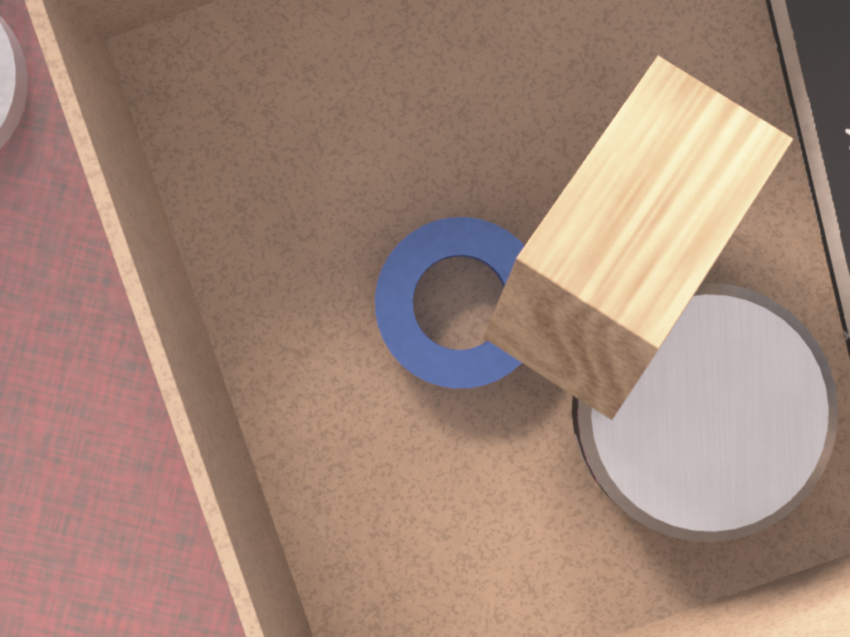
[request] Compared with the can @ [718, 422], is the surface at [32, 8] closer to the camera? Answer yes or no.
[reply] Yes
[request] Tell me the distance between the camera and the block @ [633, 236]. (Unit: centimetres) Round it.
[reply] 54 cm from the camera.
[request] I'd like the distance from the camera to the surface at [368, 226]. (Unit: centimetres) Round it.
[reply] Looks like 64 cm.
